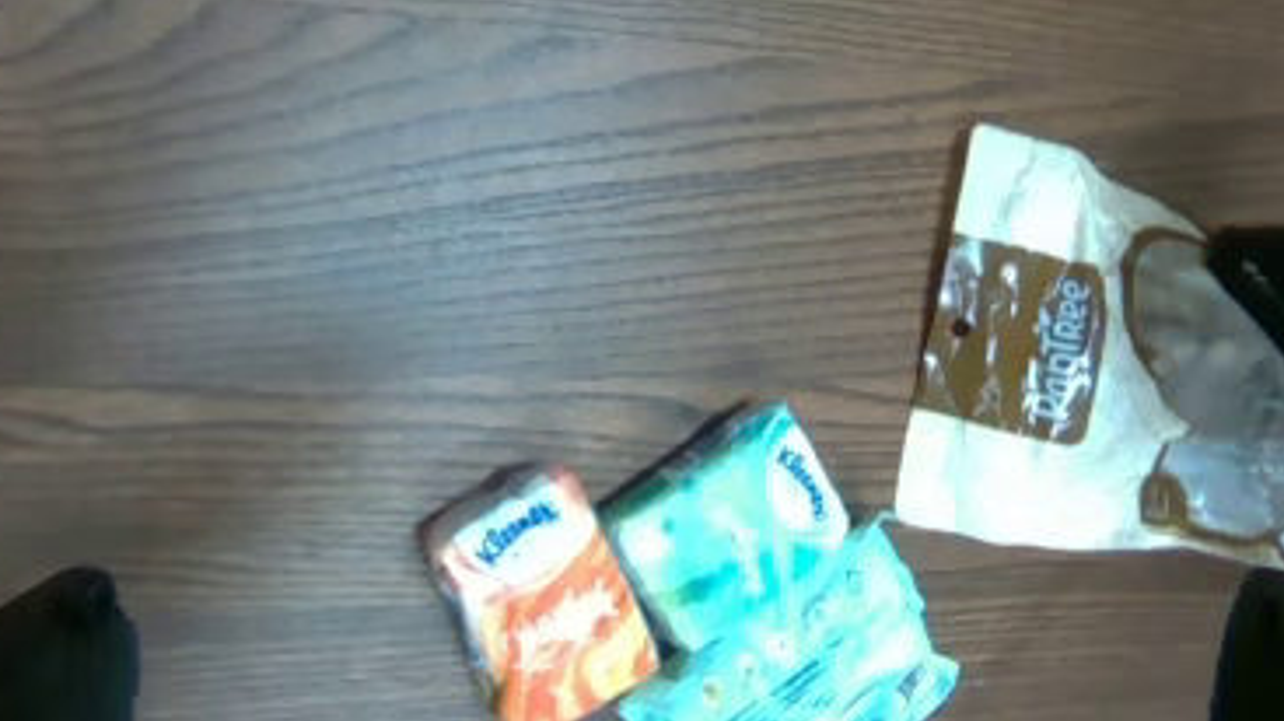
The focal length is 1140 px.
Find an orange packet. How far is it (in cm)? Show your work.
Location: (530, 579)
Endpoints: (483, 485), (590, 709)
Size in pixels = sqrt((590 - 483)**2 + (709 - 485)**2) = 248 px
True size ~ 7.9 cm
Distance = focal length * true size / size in pixels = 1140 * 7.9 / 248 = 36.3 cm
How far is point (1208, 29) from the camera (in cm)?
50.1
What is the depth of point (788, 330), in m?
0.42
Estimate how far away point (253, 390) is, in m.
0.36
